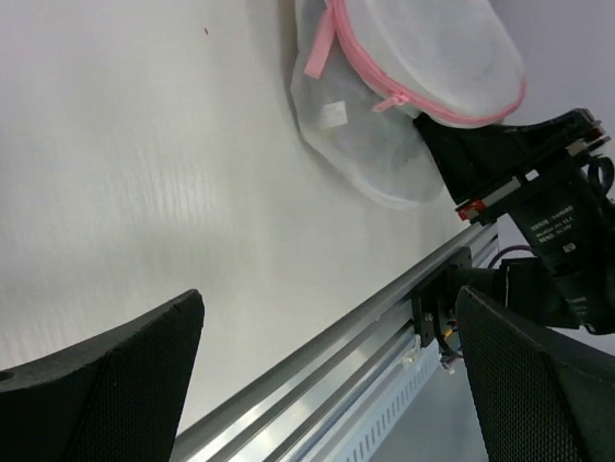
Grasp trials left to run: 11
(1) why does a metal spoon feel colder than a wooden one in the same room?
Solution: Metal conducts heat away from your hand faster than wood does.
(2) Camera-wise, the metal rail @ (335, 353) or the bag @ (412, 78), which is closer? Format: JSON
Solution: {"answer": "bag"}
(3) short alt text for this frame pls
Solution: Pouch and robot arm at table edge
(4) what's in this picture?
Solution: A pale tabletop with a whitish zippered pouch near a black robotic arm, a metal rail along the edge, and dark gripper fingers in the foreground.
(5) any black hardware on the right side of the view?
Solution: Yes, there is.
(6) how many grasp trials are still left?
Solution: There are 11 grasp trials left.
